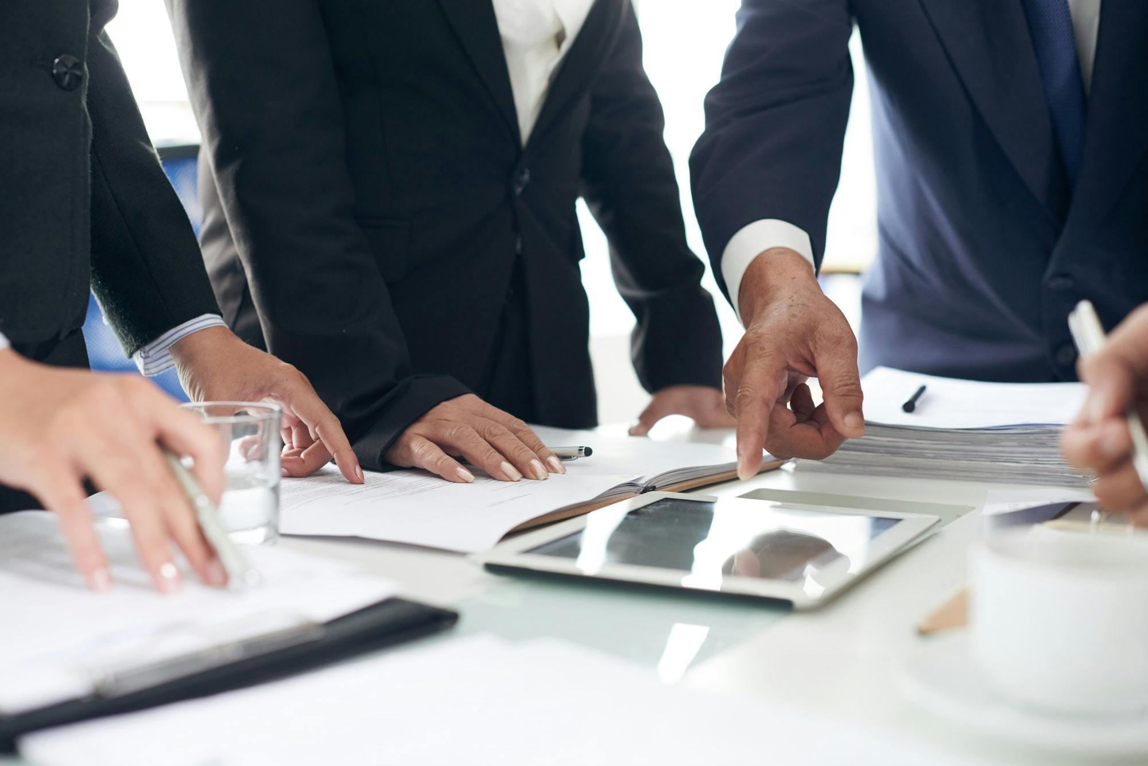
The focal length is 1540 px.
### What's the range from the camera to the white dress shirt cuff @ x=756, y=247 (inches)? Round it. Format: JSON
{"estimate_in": 49}

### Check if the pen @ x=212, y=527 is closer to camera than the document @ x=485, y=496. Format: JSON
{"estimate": true}

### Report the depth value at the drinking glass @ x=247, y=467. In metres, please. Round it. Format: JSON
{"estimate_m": 0.84}

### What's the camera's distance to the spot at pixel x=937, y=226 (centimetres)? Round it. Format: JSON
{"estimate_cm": 140}

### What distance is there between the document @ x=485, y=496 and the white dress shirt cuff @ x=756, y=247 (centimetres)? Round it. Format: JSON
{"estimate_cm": 36}

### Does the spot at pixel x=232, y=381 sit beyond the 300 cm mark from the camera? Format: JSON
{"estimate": false}

